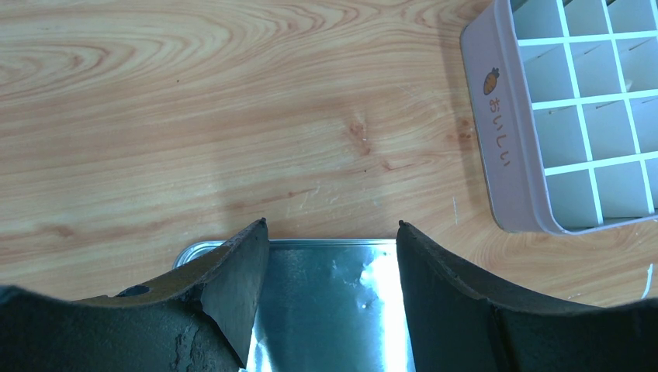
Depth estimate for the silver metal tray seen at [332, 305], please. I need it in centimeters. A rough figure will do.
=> 24 cm.
